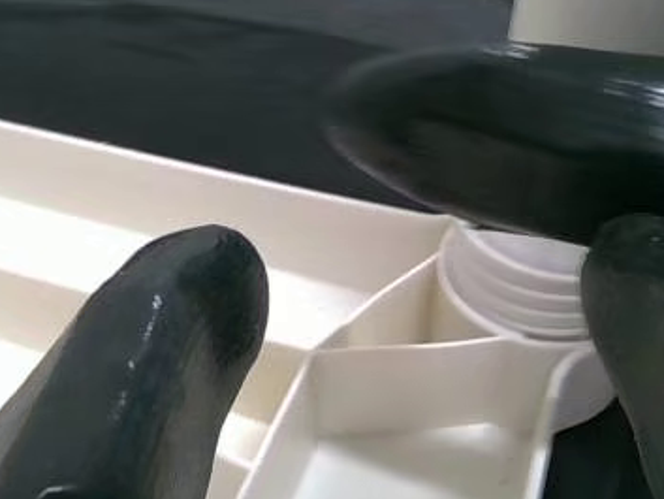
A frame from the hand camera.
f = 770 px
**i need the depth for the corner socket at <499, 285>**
roughly 0.187 m

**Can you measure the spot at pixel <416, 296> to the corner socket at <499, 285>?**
roughly 0.025 m

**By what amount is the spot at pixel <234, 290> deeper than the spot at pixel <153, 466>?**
roughly 0.029 m

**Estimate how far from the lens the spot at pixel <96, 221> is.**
roughly 0.268 m

